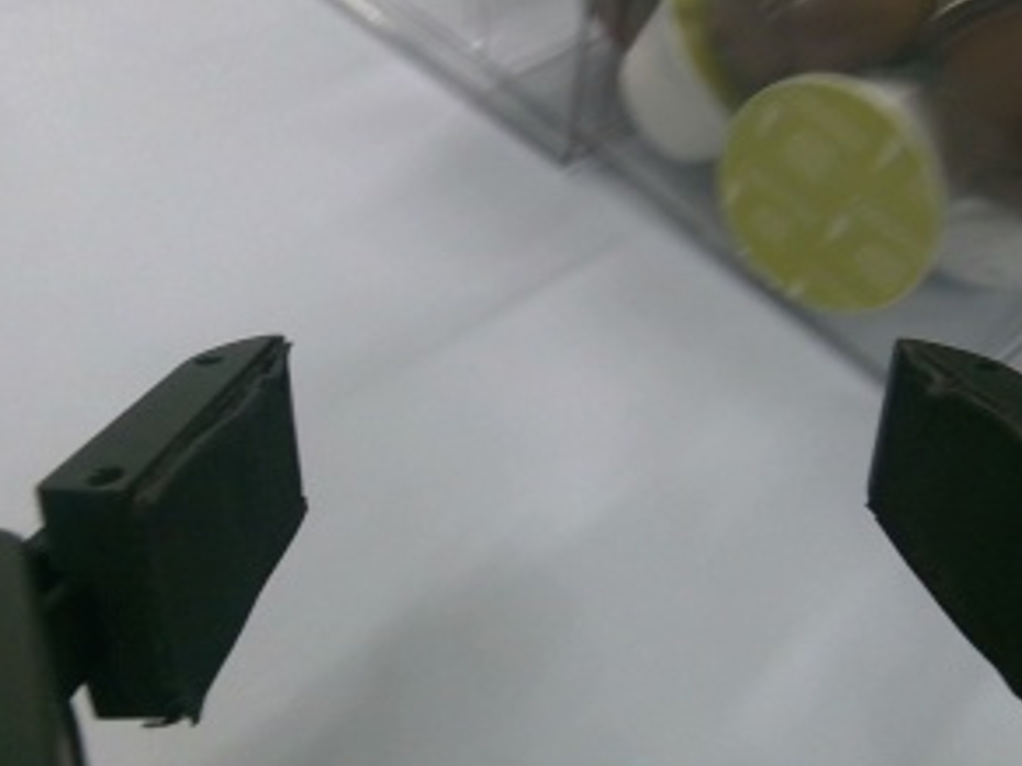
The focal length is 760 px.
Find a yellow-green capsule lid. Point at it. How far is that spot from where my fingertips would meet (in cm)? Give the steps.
Where the fingertips would meet: pixel (607, 405), depth ≈ 11.2 cm
Yellow-green capsule lid: pixel (827, 190), depth ≈ 16.0 cm
Ahead = object depth − fingertip depth = 16.0 − 11.2 = 4.8 cm
Right of the fingertips ≈ 5.1 cm
Down from the fingertips ≈ -4.5 cm
Total distance = √(ahead² + right² + down²) = √(4.8² + 5.1² + (-4.5)²) = 8.3 cm
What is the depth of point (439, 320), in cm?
18.3
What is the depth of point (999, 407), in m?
0.082
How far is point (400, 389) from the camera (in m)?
0.171
